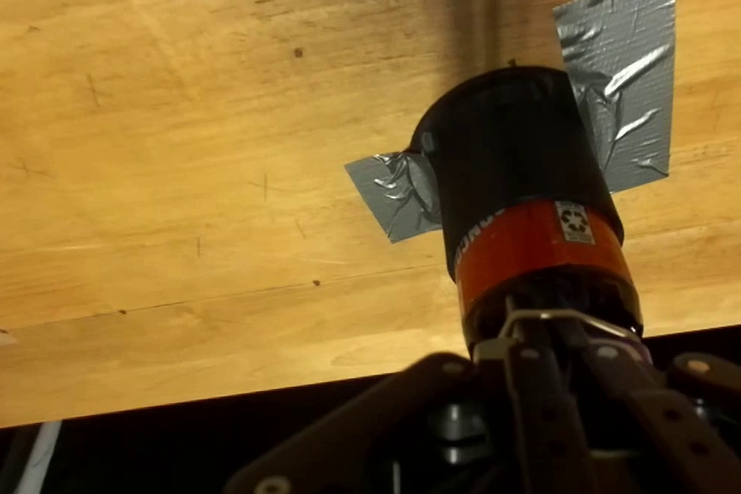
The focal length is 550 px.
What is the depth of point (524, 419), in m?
0.095
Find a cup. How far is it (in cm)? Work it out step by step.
Position in the image: (531, 205)
Edge pixels: (444, 242), (607, 190)
Span in pixels = sqrt((607 - 444)**2 + (242 - 190)**2) = 171 px
True span ~ 7.1 cm
Distance from the camera = focal length * true span / span in pixels = 550 * 7.1 / 171 = 22.8 cm
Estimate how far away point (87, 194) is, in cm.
28.5
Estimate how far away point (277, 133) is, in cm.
26.5
